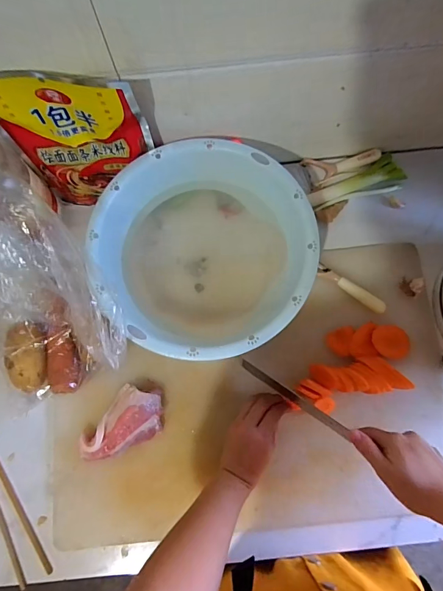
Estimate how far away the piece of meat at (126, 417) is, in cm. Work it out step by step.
Edge pixels: (157, 387), (95, 460)
Actual size: about 14.1 cm
Apparent size = sqrt((157 - 95)^2 + (460 - 387)^2) = 96 px
Focal length: about 370 px
Distance = focal length * actual size / apparent size = 370 * 14.1 / 96 = 54.3 cm
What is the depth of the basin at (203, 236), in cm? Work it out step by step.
Edge pixels: (87, 249), (319, 249)
Actual size: about 35.0 cm
Apparent size = 319 - 87 = 232 px
Distance = focal length * actual size / apparent size = 370 * 35.0 / 232 = 55.8 cm
